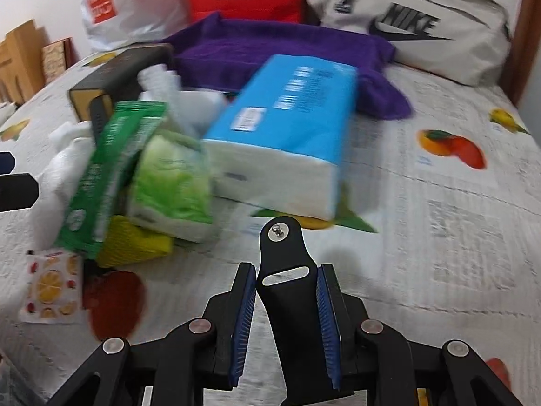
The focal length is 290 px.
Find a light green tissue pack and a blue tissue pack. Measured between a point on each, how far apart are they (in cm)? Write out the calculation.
Light green tissue pack: at (171, 180), depth ≈ 17.1 cm
Blue tissue pack: at (285, 129), depth ≈ 17.8 cm
Difference across the image ≈ 7.9 cm
Depth difference = 17.8 − 17.1 = 0.7 cm
Distance = √(difference across the image² + depth difference²) = √(7.9² + 0.7²) = 7.9 cm
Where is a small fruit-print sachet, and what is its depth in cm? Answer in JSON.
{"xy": [52, 287], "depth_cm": 15.0}
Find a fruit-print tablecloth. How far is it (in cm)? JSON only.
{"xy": [466, 208], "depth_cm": 21.1}
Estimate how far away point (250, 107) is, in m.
0.195
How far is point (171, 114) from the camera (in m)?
0.197
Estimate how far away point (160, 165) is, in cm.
17.2
